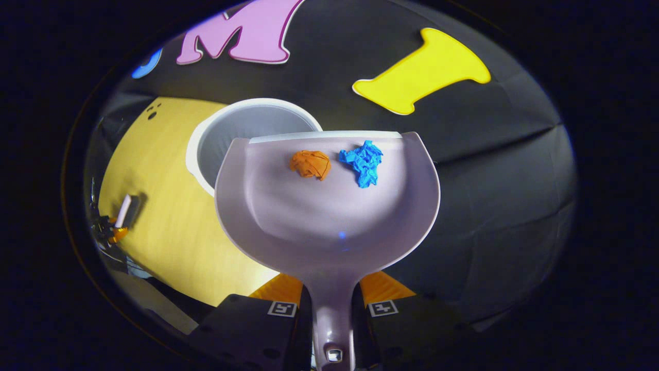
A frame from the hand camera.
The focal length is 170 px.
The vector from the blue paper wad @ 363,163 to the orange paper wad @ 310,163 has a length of 0.051m.
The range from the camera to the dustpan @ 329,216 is 0.161m.
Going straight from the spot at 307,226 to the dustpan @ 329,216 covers 0.024m.
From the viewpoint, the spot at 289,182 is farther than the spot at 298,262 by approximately 0.045m.
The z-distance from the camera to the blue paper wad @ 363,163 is 0.157m.
